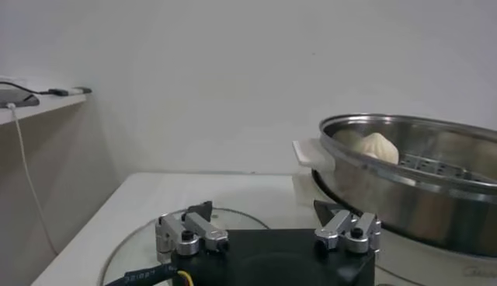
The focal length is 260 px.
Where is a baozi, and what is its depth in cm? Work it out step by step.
Position in the image: (379, 146)
Edges: (361, 140), (398, 152)
Span in pixels = √((398 − 361)² + (152 − 140)²) = 39 px
Actual span ≈ 6.3 cm
Distance from the camera = focal length × actual span / span in pixels = 260 × 6.3 / 39 = 42.0 cm
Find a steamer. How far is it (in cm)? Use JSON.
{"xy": [387, 186], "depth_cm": 25.9}
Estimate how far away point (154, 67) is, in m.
0.627
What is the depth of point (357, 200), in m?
0.290
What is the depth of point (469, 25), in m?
0.604
